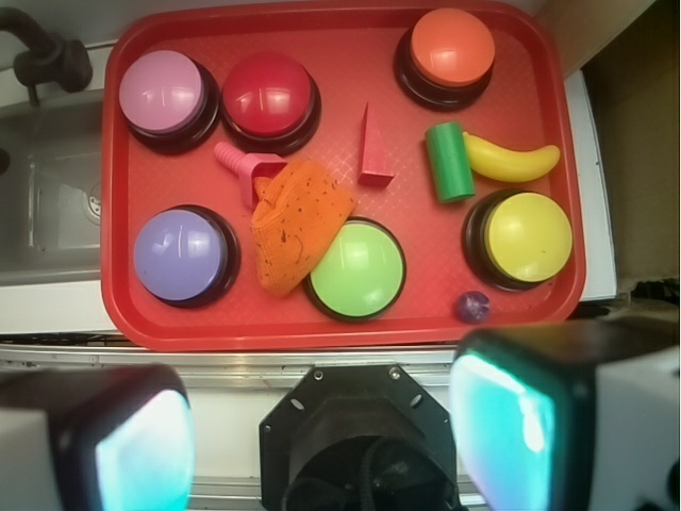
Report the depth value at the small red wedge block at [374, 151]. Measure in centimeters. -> 27.3 cm
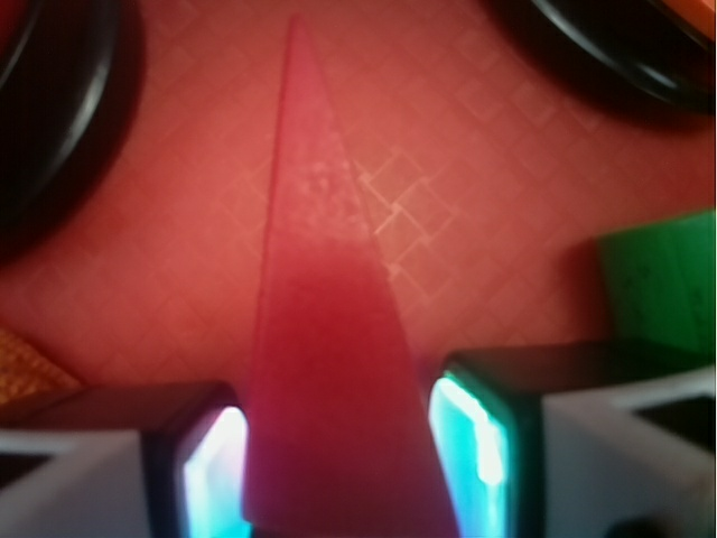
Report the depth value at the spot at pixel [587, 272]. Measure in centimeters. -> 7.2 cm
